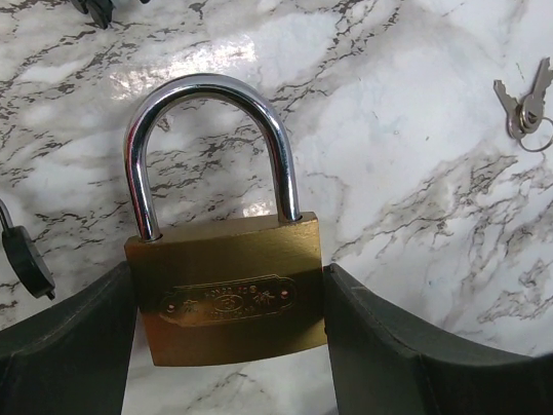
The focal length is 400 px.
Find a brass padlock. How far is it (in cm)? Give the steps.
Location: (230, 290)
Edges: (208, 74), (231, 362)
Size in the image = √((231 - 208)² + (362 - 74)²) = 289 px
Real size ≈ 9.9 cm
Distance = focal length × real size / size in the image = 400 × 9.9 / 289 = 13.7 cm
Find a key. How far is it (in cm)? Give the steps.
Location: (530, 115)
Edges: (527, 131), (545, 59)
Size in the image = √((545 - 527)² + (131 - 59)²) = 74 px
Real size ≈ 4.2 cm
Distance = focal length × real size / size in the image = 400 × 4.2 / 74 = 22.7 cm
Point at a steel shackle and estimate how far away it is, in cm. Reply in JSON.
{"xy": [216, 86], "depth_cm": 12.2}
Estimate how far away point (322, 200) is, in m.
0.183
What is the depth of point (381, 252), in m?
0.204
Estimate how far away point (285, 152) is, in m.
0.126
